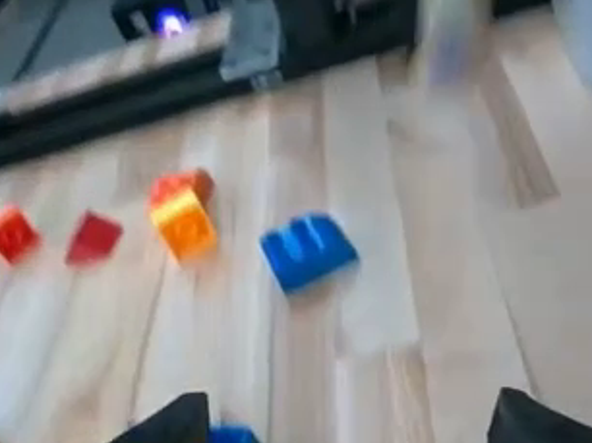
Operator: Taking the blue-topped block at (306, 248) as the fixed target, in which direction, right or left, must the orange block at (194, 180) travel within the frame?
Robot: right
Operator: To get to the small yellow block at (180, 221) in this view, which way must the blue-topped block at (306, 248) slide, left or right?
Robot: left
Operator: Is the blue-topped block at (306, 248) narrow enough to fit between gripper fingers that open to 1 inch?
Robot: Nope.
